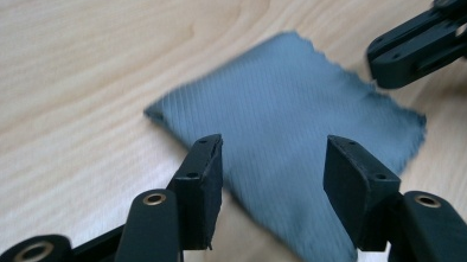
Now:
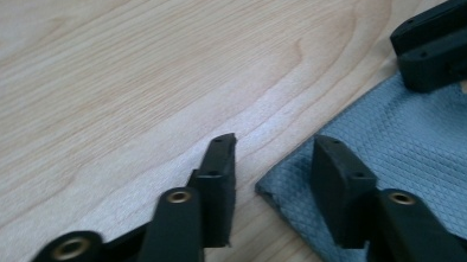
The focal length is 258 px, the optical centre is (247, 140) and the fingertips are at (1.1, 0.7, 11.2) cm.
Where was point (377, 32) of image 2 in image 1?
[256, 18]
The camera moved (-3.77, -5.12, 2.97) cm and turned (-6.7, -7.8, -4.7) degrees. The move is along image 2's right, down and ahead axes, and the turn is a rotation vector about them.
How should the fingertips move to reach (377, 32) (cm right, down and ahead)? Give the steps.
Same point in image 1: (256, 18)
Lens distortion: small
Without the rotation = (256, 18) rotated by (6.7, 7.8, 4.7) degrees = (306, -21)
Shift in x = 306 - 377 = -71 px
Pixels from centre = 306 - 247 = 59 px
Depth = (focal length × move right - pixels from centre × move ahead) / shift = (258 × (-3.77) - 59 × 2.97) / (-71) = (-972.66 - 175.23) / (-71) = -1147.89 / (-71) = 16.2 cm
Right of the camera ≈ 8.3 cm
Down from the camera ≈ -6.9 cm
From the fingertips = (right, down, depth) - fingertips = (8.3, -6.9, 16.2) - (1.1, 0.7, 11.2) = (7.2, -7.6, 5.0) cm
Between the fingers? no
